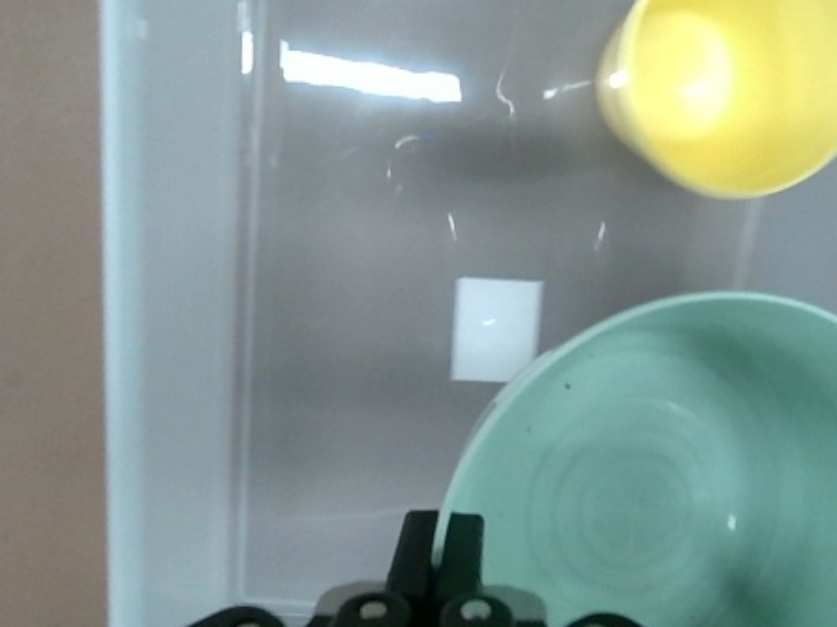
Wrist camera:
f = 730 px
Because of the cup, which side of the frame is the safe lane, right or left? Format: JSON Answer: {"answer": "left"}
Want the cup closer to the image centre? Push it from which side, right or left? Format: JSON Answer: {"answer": "right"}
If the image were mistakenly rotated a full 360 degrees, which side of centre would the bowl at (x=736, y=515) land on, right or left? Format: JSON Answer: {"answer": "right"}
